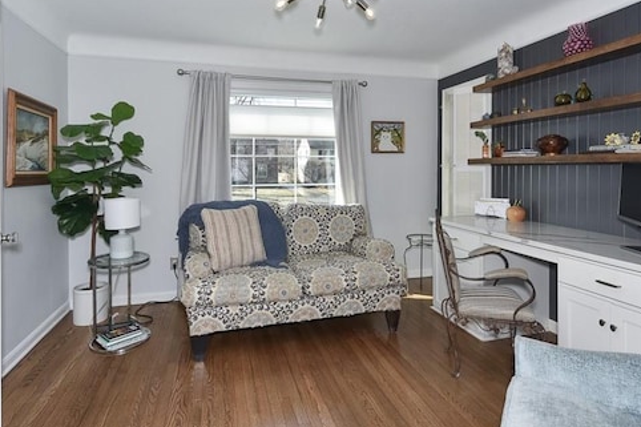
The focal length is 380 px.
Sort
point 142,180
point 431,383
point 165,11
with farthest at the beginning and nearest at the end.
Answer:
point 142,180 > point 165,11 > point 431,383

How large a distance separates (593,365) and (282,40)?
3.26m

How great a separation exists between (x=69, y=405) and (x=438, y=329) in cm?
250

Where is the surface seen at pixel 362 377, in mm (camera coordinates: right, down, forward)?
(250, 984, 2380)

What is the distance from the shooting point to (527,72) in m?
2.83

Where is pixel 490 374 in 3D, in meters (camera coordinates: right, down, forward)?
(1.04, 0.98, 2.44)

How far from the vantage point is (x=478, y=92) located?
354cm

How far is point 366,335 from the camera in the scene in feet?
9.72

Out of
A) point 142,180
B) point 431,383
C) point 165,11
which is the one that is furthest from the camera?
point 142,180

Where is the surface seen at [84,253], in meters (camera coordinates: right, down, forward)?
(-2.19, 0.36, 3.47)

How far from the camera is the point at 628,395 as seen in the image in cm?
129

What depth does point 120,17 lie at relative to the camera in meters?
2.90

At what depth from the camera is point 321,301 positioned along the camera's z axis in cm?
278

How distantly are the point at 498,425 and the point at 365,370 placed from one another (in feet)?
2.54

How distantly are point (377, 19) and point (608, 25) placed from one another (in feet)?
5.21

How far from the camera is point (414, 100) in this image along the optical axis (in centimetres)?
430

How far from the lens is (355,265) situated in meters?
2.87

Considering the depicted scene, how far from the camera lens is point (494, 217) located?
3386mm

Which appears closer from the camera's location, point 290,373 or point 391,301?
point 290,373

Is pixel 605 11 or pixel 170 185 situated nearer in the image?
pixel 605 11

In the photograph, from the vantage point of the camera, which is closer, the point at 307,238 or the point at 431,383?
the point at 431,383

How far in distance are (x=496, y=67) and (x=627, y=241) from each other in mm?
1897

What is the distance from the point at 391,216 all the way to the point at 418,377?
2.19 meters
